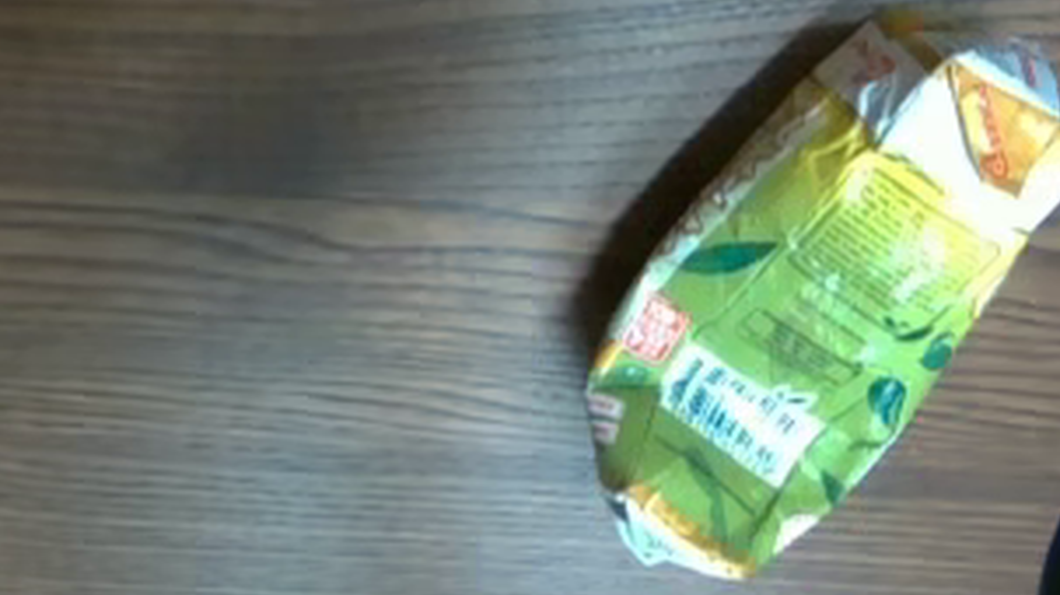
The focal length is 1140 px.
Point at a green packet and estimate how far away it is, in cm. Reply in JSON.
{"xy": [841, 299], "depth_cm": 24.3}
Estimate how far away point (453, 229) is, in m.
0.289
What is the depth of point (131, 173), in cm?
28.4
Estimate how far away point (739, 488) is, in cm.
26.2
